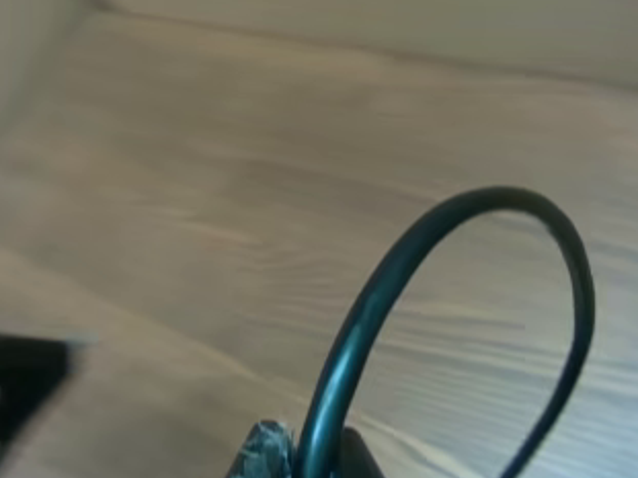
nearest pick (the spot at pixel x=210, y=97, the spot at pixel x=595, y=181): spot at pixel x=595, y=181
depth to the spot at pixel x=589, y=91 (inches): 25.0
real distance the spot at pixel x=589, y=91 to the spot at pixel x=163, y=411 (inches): 20.1
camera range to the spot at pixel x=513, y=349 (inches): 21.7
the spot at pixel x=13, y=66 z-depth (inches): 36.7
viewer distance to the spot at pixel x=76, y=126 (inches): 34.6
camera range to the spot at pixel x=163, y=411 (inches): 25.1
